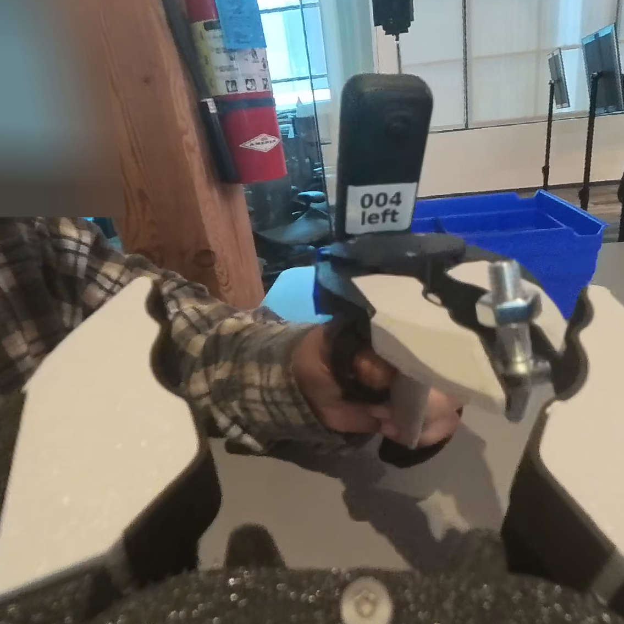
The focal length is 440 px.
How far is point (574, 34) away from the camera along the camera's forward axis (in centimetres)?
414.7

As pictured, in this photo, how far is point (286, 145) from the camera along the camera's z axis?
364.8 centimetres

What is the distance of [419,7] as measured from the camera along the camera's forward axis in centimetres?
436.0

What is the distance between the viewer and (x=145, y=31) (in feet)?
2.132

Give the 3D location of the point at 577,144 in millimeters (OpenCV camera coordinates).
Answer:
(2936, -1830, 4420)

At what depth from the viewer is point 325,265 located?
0.728 feet

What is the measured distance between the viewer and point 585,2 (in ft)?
13.202

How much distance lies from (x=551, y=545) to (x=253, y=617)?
46mm

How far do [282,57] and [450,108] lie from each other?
6.087ft

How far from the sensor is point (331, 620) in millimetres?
49

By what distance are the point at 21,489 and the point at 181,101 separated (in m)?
0.724

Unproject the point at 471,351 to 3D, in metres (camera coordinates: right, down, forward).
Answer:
(0.050, 0.012, 0.129)

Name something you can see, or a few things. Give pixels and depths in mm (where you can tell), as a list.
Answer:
- wooden post (116, 2)
- blue bin (527, 230)
- plaid sleeve (207, 344): 348 mm
- bolt (513, 336): 123 mm
- red fire extinguisher (241, 70): 684 mm

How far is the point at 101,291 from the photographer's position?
0.385m

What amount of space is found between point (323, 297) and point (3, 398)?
230 millimetres
